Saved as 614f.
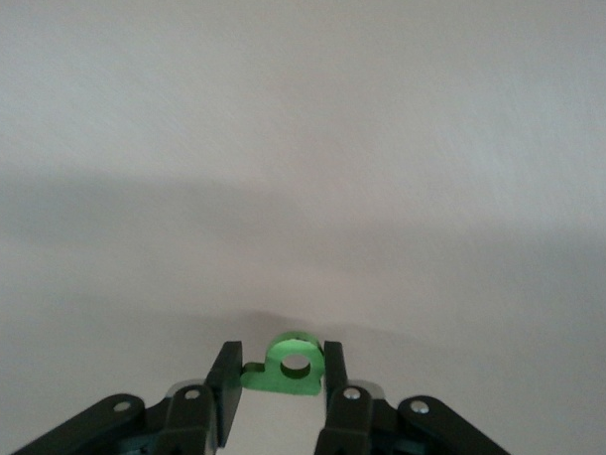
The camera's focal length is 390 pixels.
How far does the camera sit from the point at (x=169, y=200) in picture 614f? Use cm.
18.3 centimeters
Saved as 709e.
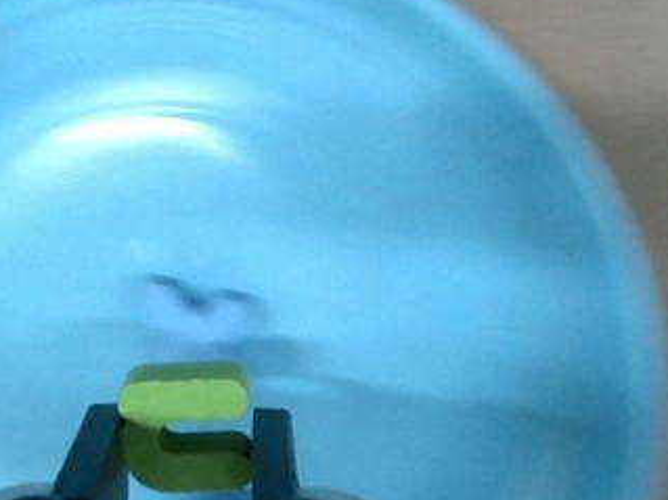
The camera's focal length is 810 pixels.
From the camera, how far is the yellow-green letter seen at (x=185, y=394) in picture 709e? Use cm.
15.1 centimeters
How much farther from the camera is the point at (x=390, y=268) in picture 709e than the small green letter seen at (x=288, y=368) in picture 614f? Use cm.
2.9 centimeters
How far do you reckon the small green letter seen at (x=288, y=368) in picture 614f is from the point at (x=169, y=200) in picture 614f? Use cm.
9.5 centimeters
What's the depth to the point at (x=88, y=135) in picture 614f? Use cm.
18.1 centimeters
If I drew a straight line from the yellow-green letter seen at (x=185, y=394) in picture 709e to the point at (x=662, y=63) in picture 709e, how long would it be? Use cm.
12.1 centimeters
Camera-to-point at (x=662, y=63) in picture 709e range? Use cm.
17.9 centimeters
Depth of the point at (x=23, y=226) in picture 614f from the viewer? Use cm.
18.8 centimeters
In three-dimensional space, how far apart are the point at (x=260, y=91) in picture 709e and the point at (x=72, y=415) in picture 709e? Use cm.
8.9 centimeters
